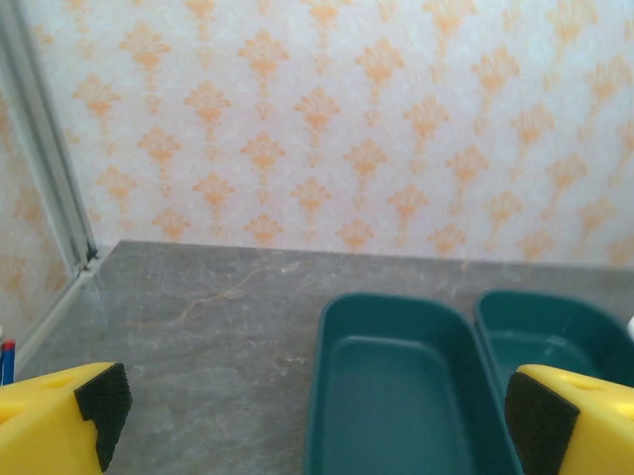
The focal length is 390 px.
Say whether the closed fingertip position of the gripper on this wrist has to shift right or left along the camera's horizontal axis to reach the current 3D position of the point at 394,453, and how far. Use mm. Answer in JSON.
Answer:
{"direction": "right", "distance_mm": 74}

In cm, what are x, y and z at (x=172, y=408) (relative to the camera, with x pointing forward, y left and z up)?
(38.2, 13.8, -16.8)

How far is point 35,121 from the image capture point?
1.599 ft

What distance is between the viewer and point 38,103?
483mm

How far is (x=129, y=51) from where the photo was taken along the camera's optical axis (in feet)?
1.551

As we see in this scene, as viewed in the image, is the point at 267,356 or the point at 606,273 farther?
the point at 606,273

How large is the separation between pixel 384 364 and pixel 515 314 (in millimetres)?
177

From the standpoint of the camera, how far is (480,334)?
0.403 meters

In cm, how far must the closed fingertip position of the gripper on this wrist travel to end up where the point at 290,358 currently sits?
36.4

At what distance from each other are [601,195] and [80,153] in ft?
2.467

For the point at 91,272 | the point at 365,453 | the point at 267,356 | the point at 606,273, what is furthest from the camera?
the point at 606,273

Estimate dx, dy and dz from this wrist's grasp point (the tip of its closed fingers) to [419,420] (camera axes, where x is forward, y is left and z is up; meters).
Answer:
(0.290, -0.105, -0.145)

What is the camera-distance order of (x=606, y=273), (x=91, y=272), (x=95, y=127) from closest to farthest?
(x=95, y=127), (x=91, y=272), (x=606, y=273)

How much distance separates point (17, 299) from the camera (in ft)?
1.633

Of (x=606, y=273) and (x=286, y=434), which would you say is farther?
(x=606, y=273)

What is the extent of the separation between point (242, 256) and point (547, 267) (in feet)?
1.595

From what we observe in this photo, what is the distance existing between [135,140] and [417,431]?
497 millimetres

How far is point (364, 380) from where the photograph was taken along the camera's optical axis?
419 mm

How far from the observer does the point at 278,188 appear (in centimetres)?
56.6

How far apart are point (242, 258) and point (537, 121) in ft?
1.482

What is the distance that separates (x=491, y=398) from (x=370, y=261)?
28.8 cm

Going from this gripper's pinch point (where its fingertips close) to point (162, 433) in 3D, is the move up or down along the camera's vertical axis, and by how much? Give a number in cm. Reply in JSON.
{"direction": "down", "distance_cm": 14.7}

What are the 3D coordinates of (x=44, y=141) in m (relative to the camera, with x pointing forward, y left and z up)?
(0.503, 0.350, 0.127)

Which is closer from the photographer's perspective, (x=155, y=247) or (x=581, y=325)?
(x=581, y=325)

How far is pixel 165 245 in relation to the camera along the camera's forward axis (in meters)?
0.609

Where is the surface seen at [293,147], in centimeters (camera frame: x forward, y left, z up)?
(53.4, 2.5, 12.4)

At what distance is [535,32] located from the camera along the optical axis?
45.4cm
